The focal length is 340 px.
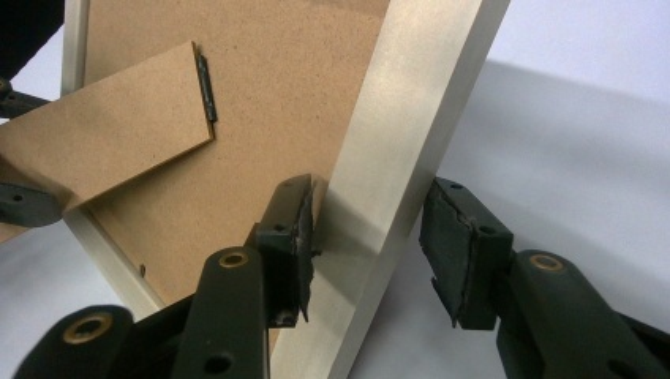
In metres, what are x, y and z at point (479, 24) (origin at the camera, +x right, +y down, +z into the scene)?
(0.032, -0.036, 0.075)

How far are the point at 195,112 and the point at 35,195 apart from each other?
8.9 cm

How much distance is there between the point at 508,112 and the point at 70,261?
0.303 m

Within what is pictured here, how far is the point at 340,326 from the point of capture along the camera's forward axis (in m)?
0.097

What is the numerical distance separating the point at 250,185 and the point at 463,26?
102 mm

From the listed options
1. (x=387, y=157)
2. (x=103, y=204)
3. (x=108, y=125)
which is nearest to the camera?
(x=387, y=157)

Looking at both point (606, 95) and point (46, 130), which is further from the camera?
point (46, 130)

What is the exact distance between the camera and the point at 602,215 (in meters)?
0.139

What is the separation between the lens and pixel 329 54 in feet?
0.341

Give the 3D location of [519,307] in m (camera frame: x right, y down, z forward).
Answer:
(0.033, 0.021, 0.061)

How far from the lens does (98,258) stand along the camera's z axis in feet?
0.736

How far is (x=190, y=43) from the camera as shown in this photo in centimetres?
16.0

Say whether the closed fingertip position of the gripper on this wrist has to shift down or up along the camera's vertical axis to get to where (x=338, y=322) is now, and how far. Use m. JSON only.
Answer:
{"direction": "down", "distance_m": 0.031}

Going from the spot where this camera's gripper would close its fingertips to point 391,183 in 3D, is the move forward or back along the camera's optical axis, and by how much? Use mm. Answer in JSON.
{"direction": "back", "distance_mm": 27}

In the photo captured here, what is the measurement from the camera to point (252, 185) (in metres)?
0.145

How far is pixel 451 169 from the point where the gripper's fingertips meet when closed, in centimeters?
7.8

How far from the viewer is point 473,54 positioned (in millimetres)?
79

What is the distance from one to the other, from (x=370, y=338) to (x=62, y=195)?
0.174m

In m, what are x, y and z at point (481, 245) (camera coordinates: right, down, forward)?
(0.030, 0.012, 0.070)

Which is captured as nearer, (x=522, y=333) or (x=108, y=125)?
(x=522, y=333)

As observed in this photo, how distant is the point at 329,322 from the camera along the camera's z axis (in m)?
0.099

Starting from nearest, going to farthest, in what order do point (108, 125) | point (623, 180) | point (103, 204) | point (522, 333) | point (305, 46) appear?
point (522, 333) < point (305, 46) < point (623, 180) < point (108, 125) < point (103, 204)

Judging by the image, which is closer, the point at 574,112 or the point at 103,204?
the point at 574,112

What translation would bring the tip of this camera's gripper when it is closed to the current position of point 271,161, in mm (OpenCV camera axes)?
(-33, -17, 21)

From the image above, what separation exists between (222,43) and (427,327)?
0.500 feet

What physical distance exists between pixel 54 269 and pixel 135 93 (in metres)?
0.172

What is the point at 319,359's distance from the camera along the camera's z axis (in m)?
0.104
